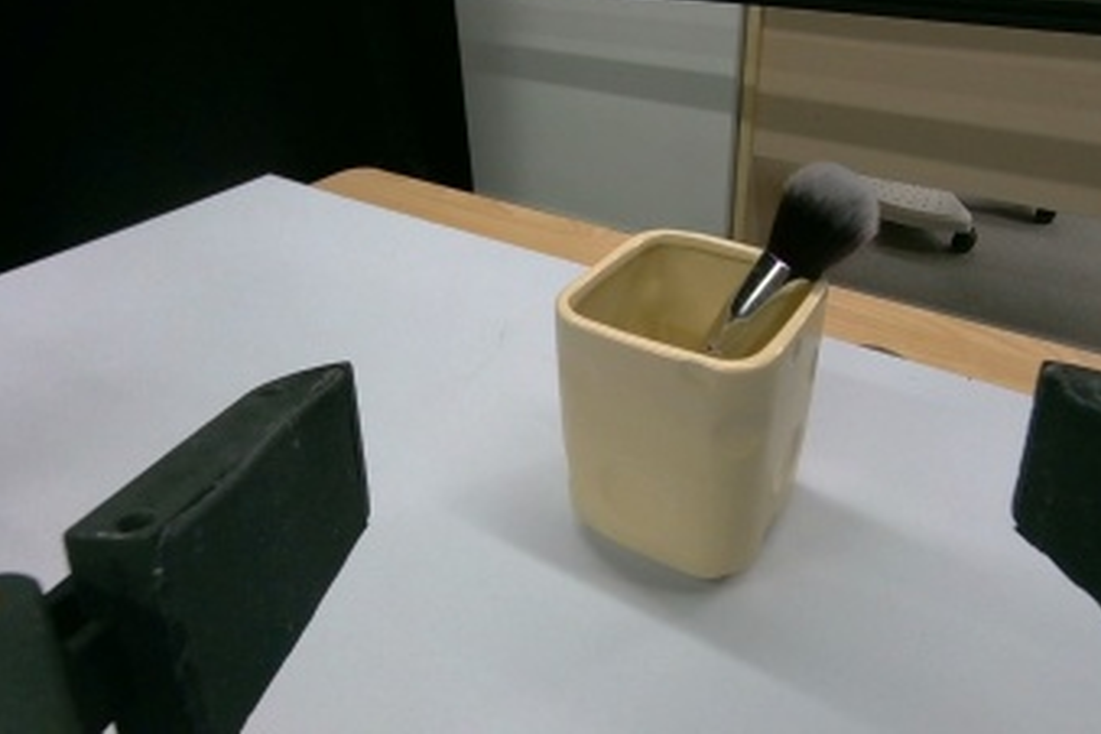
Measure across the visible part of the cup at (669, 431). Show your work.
Real size ≈ 12.8 cm
Edges: (649, 557), (702, 236)
Size in the image = √((702 - 649)² + (557 - 236)²) = 325 px
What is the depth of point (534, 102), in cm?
174.8
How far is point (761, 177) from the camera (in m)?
1.60
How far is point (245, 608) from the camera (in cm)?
6.1
